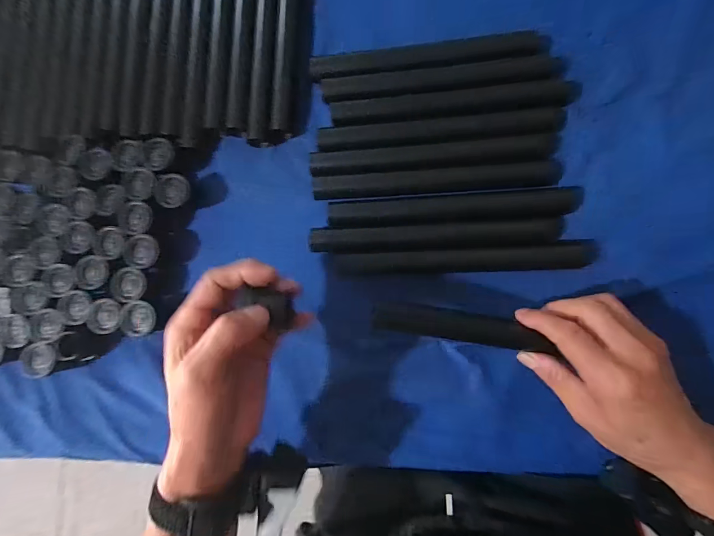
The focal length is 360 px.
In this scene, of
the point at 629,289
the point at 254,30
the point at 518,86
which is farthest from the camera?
the point at 254,30

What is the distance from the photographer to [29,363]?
0.379 m

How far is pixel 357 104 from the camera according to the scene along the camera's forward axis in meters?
0.375

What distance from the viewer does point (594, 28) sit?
36.4 centimetres

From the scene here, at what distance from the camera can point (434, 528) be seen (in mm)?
372

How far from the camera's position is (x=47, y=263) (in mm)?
389

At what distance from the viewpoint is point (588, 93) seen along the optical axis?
1.137ft

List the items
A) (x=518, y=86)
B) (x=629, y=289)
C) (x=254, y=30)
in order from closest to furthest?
(x=629, y=289) < (x=518, y=86) < (x=254, y=30)

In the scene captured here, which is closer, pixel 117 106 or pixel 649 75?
pixel 649 75

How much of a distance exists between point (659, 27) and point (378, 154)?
0.297m

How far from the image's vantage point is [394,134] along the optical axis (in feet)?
1.244

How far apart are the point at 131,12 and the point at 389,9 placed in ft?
0.996

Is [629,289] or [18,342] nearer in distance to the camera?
[629,289]

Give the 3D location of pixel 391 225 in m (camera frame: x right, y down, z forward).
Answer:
(0.035, -0.043, 0.370)

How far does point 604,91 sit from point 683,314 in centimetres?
21.7

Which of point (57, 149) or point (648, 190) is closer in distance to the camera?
point (648, 190)

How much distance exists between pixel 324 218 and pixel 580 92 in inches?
10.81

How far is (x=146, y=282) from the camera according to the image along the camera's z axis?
37.2 cm

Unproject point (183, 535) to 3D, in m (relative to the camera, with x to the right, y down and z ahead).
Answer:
(-0.114, 0.176, 0.237)

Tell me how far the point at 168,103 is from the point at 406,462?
44.5 centimetres

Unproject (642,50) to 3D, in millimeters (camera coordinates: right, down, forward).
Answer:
(276, -211, 349)

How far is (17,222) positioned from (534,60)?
0.567 meters

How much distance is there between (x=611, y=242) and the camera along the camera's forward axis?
1.092 ft
